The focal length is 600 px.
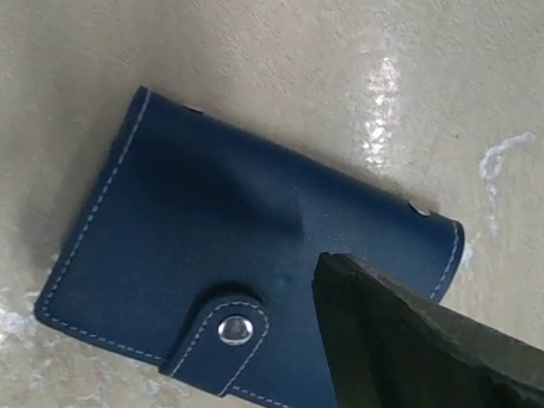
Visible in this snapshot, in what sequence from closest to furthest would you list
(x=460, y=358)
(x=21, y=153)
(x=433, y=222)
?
(x=460, y=358), (x=21, y=153), (x=433, y=222)

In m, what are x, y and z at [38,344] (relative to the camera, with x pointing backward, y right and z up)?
(-0.188, -0.076, -0.046)

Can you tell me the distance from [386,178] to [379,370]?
87mm

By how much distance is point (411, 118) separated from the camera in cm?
18.3

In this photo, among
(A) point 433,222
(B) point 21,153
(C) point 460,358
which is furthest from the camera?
(A) point 433,222

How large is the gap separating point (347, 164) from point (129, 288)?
0.073 meters

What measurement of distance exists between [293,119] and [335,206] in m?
0.027

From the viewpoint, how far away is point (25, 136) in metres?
0.161

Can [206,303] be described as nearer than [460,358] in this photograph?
No

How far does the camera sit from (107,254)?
0.531 feet

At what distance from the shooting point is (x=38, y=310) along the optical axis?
16.6 centimetres

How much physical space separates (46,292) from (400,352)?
104mm

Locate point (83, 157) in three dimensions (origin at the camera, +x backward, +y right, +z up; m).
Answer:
(-0.167, -0.054, 0.013)

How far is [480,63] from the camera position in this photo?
181 mm

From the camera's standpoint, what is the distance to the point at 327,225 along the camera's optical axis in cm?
17.4

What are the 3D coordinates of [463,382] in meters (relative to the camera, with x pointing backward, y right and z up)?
(-0.083, 0.024, -0.023)

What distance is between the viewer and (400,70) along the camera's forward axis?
17.6cm

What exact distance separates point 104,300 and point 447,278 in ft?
0.329

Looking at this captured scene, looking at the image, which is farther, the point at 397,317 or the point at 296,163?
the point at 296,163

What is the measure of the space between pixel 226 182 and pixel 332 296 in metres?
0.043

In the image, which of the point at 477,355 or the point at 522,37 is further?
the point at 522,37

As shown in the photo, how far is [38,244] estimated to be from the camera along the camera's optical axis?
0.573 feet

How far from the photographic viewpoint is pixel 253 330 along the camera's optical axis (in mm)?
172
